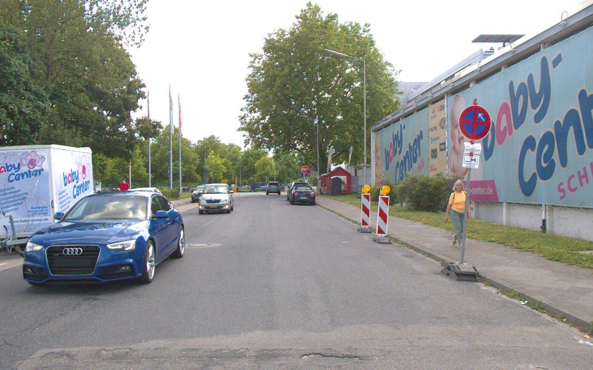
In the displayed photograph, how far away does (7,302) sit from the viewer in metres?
6.93

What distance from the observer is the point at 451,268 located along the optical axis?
938 cm

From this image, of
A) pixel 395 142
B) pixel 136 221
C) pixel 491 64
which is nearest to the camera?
pixel 136 221

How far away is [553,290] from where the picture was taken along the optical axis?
7.38 meters

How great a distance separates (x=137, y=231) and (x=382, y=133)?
44.6 m

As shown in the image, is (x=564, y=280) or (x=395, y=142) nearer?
(x=564, y=280)

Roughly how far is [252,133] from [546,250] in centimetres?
5795

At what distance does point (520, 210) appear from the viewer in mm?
23820

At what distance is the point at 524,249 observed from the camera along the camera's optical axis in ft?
37.8

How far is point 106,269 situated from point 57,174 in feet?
19.8

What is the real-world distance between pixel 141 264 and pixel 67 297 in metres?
1.12

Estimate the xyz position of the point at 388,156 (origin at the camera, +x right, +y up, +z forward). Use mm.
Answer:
(8510, 2543, 48498)

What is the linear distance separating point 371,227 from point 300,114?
49979mm

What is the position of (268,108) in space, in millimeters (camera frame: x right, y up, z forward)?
(-3166, 8094, 58160)

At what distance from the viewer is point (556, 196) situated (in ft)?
66.2

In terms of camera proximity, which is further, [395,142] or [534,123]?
[395,142]

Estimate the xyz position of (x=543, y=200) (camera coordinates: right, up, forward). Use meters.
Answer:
(9.94, -0.61, 21.00)

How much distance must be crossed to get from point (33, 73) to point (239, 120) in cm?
4086

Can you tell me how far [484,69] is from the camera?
86.1 ft

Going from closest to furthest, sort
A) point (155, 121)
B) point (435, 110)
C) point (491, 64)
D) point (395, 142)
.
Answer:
point (491, 64) → point (435, 110) → point (395, 142) → point (155, 121)

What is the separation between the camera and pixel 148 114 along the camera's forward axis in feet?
200

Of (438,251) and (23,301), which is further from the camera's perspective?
(438,251)

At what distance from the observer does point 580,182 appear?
18.6m
